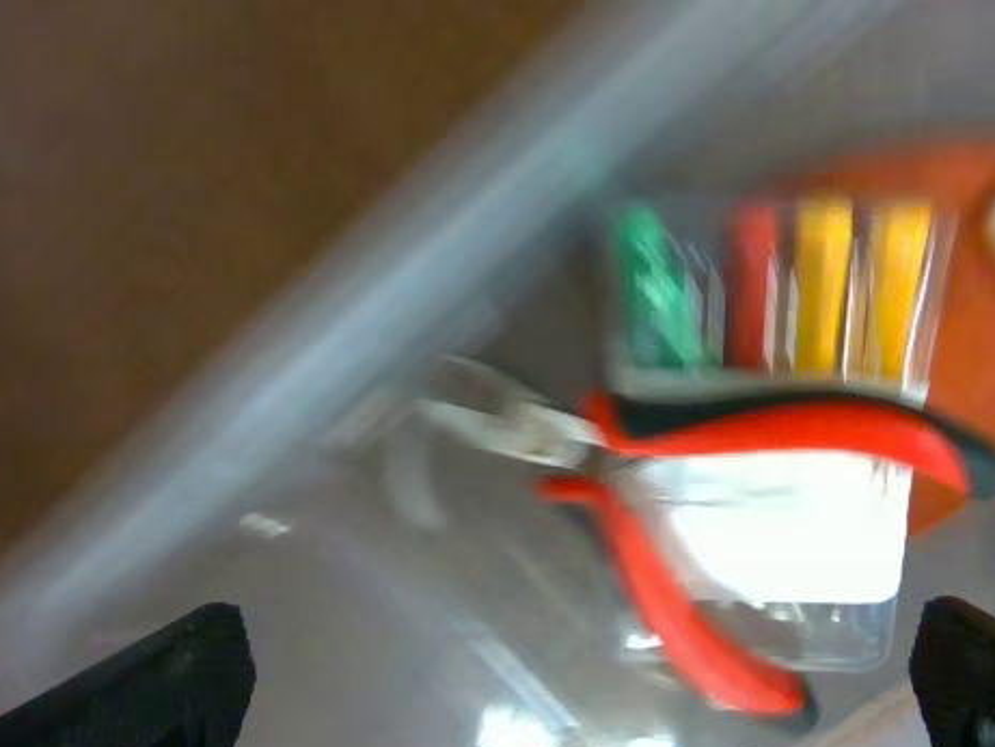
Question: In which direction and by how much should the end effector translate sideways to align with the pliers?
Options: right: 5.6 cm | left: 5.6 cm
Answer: right: 5.6 cm

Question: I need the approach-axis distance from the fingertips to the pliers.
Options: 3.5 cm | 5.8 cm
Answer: 5.8 cm

